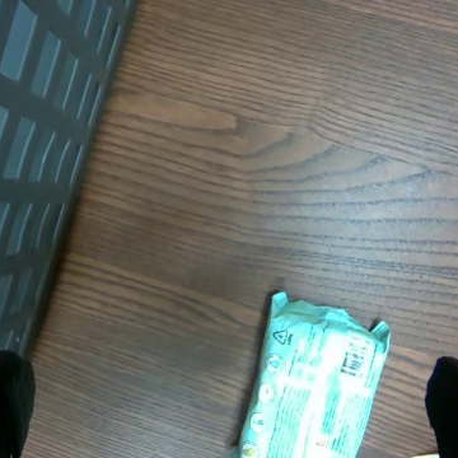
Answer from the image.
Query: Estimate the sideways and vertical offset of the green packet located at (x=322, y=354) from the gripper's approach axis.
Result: 6.2 centimeters to the right, 11.2 centimeters down
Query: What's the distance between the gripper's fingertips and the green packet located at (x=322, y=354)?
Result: Around 18.0 centimeters
